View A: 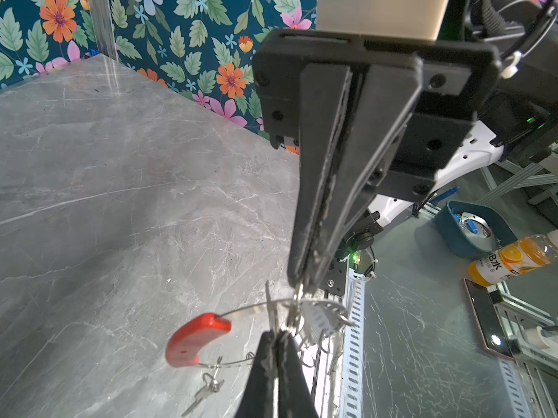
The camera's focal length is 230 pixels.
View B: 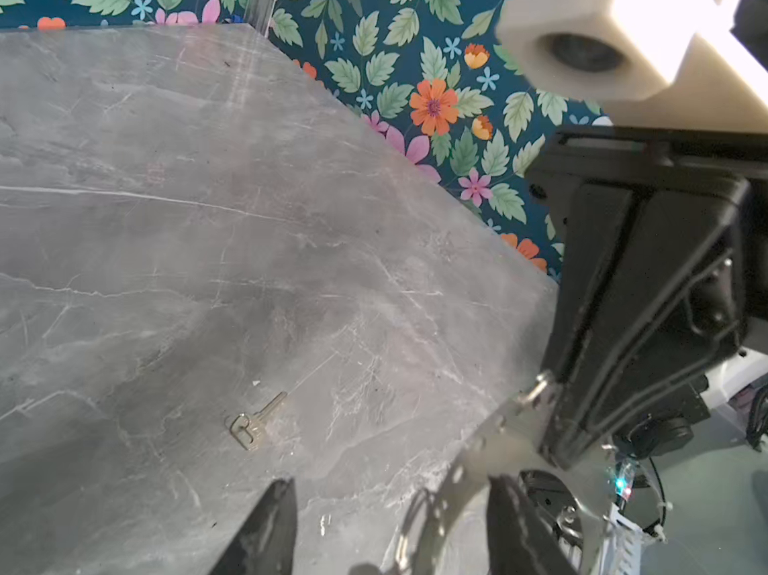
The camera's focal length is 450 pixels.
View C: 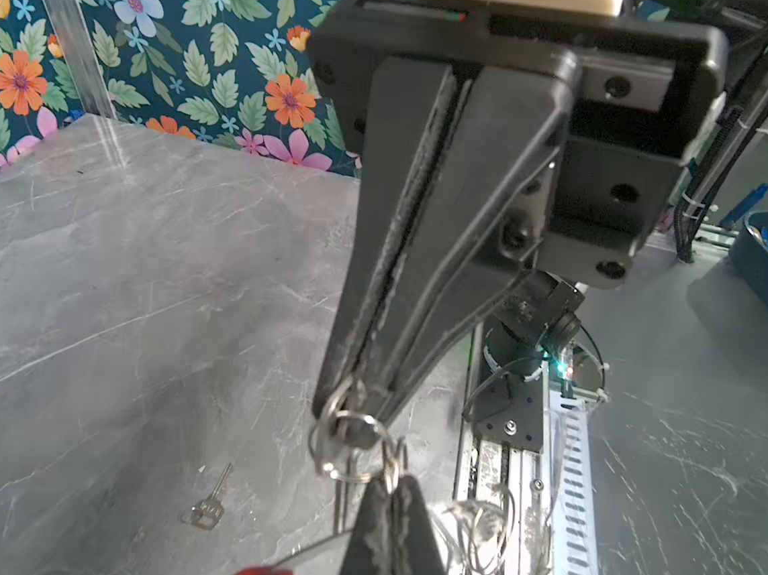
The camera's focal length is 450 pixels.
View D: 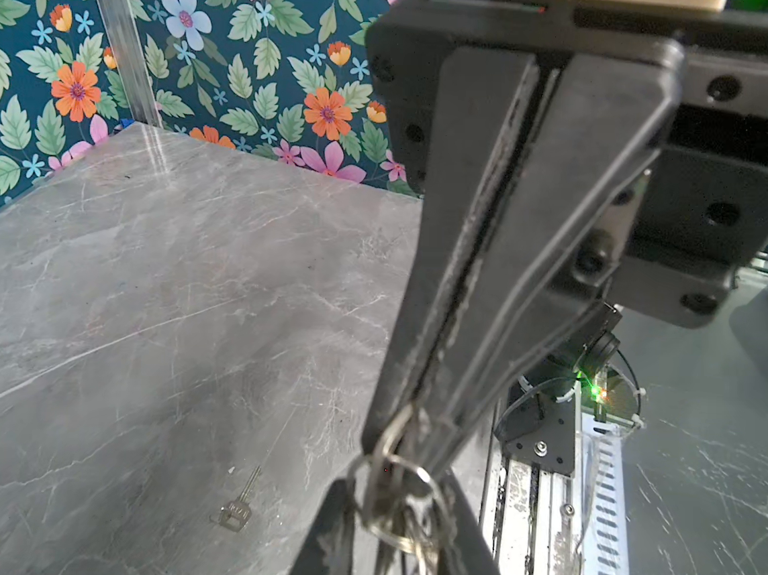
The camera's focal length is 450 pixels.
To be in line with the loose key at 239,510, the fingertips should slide 133 mm left.
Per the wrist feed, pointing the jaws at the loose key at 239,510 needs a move down.
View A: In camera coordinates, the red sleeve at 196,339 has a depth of 123 mm.
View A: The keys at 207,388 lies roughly 296 mm from the fingertips.
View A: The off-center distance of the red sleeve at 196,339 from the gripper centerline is 42 mm left.
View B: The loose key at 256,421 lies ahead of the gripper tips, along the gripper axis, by 192 mm.
